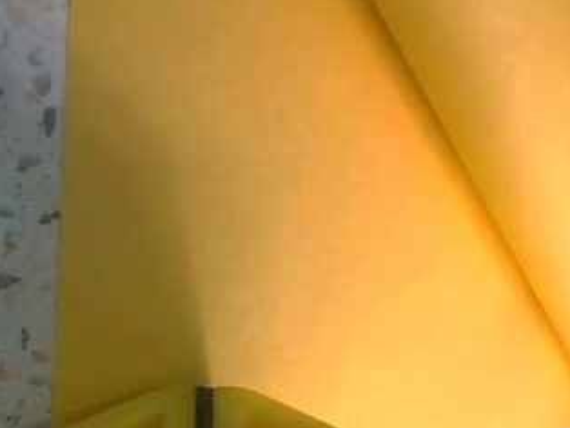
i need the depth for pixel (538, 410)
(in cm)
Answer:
13.7 cm
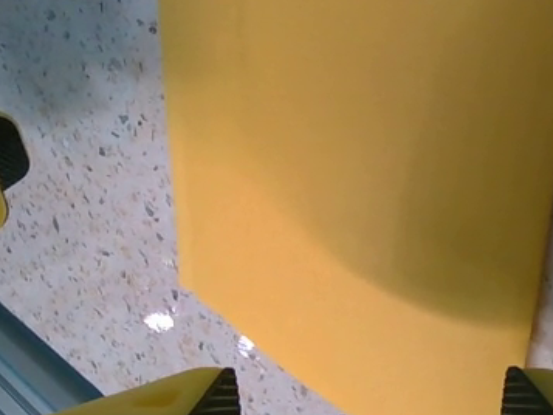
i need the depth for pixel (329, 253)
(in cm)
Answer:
12.5 cm
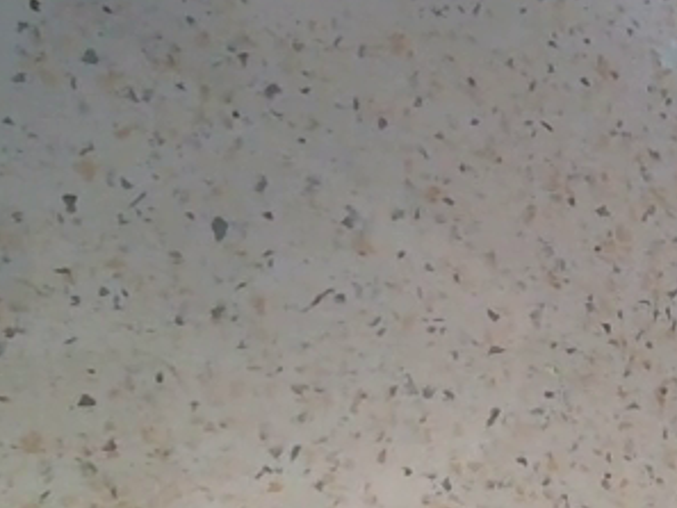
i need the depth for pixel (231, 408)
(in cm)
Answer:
16.9 cm
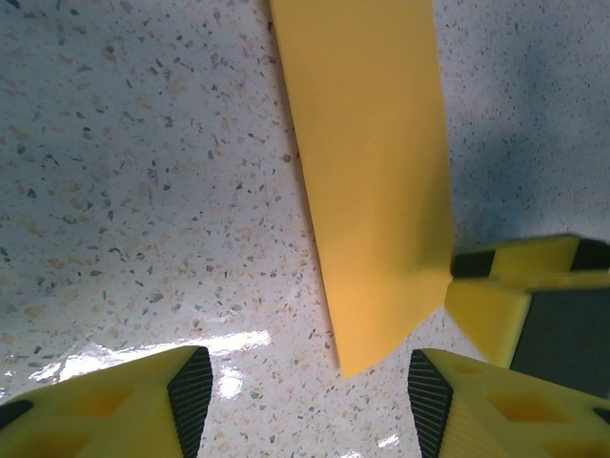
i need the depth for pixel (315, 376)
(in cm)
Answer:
17.0 cm
